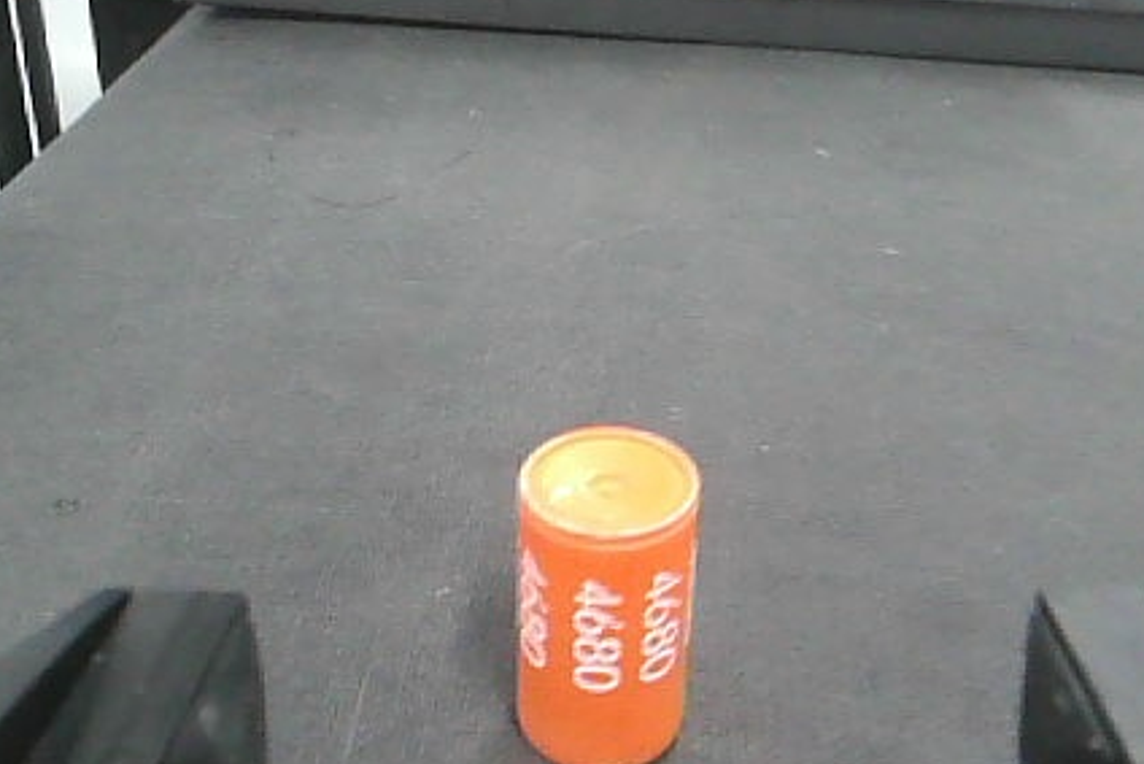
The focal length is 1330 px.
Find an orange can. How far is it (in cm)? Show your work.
Position in the image: (611, 495)
Endpoints: (519, 600), (692, 600)
Size in pixels = 692 - 519 = 173 px
Actual size ≈ 4.3 cm
Depth = focal length · actual size / size in pixels = 1330 · 4.3 / 173 = 33.1 cm
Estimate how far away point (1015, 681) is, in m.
0.39
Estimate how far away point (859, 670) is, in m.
0.39
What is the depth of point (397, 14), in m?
0.86
